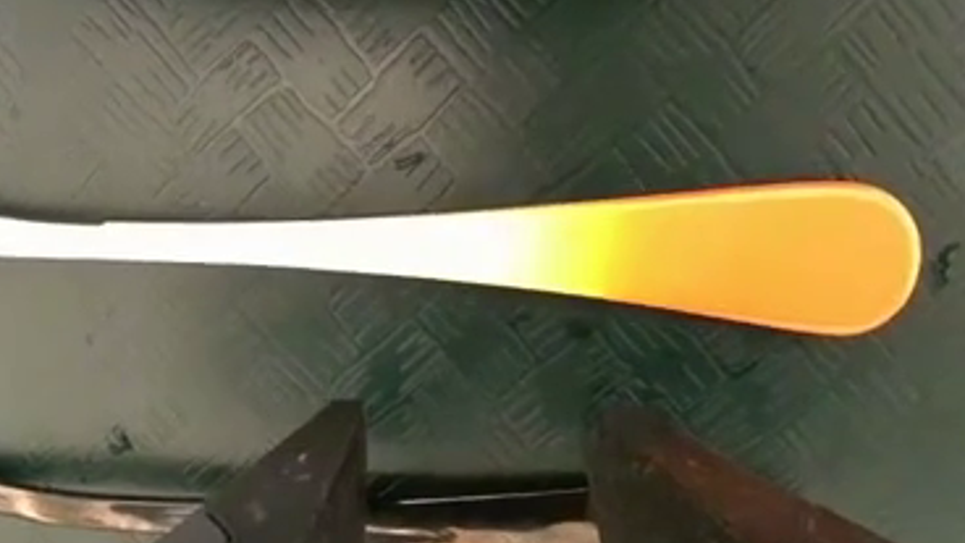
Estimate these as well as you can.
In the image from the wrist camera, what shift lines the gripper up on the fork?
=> Right by 0.037m, up by 0.025m.
